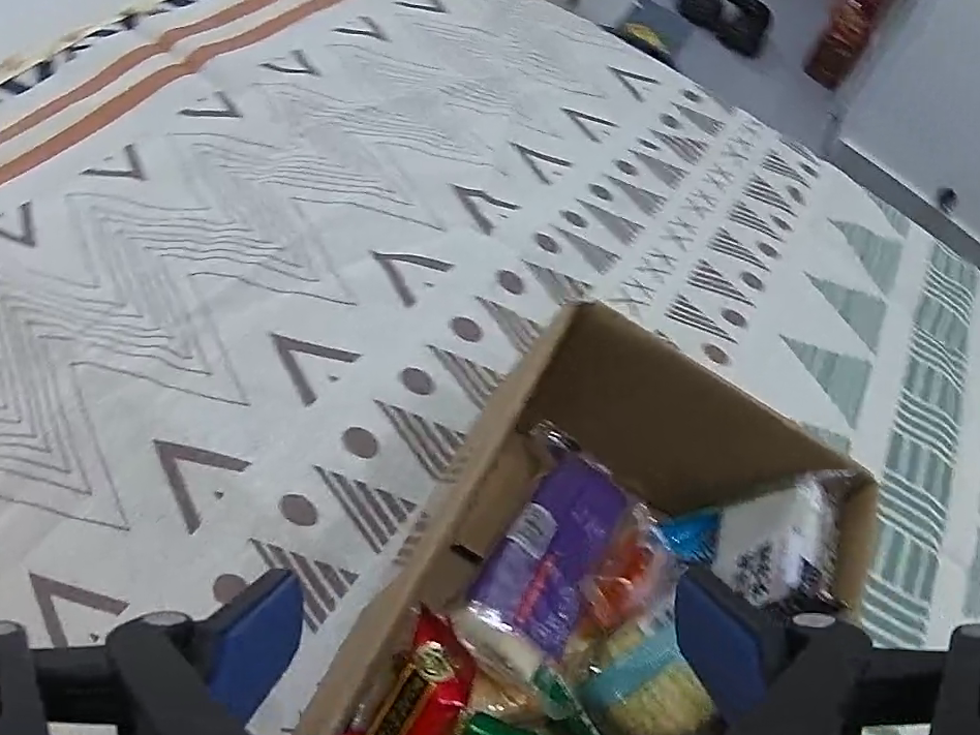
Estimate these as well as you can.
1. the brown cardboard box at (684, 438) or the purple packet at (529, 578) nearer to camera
The purple packet
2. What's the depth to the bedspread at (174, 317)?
35.3 centimetres
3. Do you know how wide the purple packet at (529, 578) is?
3.5 centimetres
